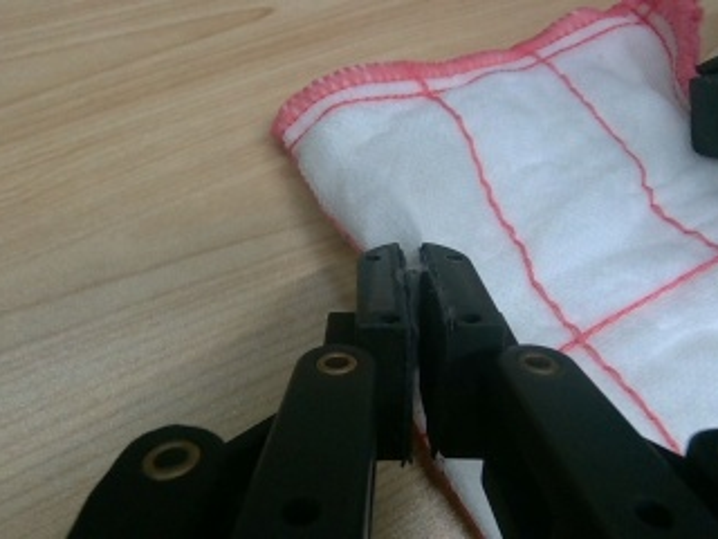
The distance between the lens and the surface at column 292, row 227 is 12.3 centimetres.
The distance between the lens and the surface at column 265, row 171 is 12.9 centimetres.
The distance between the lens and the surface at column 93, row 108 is 13.0 centimetres.
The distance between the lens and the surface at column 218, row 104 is 13.6 centimetres.
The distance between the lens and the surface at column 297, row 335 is 11.2 centimetres.
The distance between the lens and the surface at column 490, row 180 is 11.8 centimetres.
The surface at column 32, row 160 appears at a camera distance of 12.1 centimetres.
